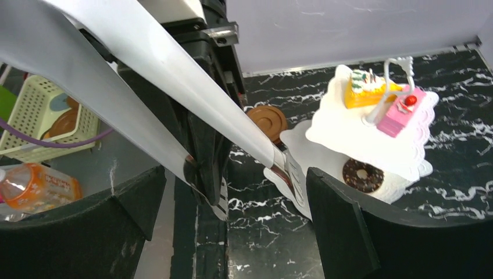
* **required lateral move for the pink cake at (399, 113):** right
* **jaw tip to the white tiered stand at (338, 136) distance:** 0.24m
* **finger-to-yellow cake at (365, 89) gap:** 0.27m
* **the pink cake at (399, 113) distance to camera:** 0.32m
